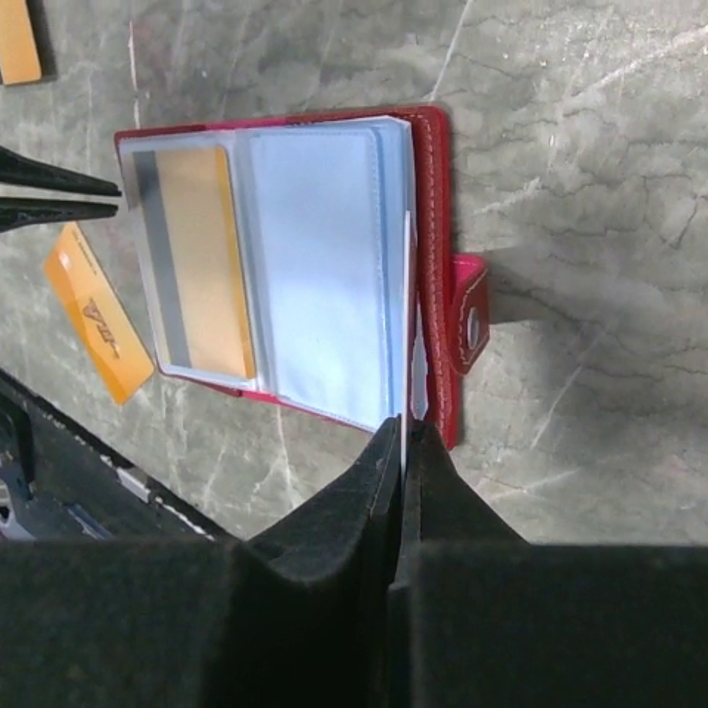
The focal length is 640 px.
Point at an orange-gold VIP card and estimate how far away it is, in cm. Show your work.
Location: (77, 279)
Endpoints: (56, 242), (136, 388)
Size in pixels = √((136 − 56)² + (388 − 242)²) = 166 px
Actual size ≈ 8.5 cm
Distance = focal length × actual size ÷ size in pixels = 640 × 8.5 ÷ 166 = 32.8 cm
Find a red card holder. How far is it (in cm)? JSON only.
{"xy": [452, 279], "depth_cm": 18.5}
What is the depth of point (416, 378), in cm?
19.4
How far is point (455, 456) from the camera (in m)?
0.209
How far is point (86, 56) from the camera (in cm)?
26.1
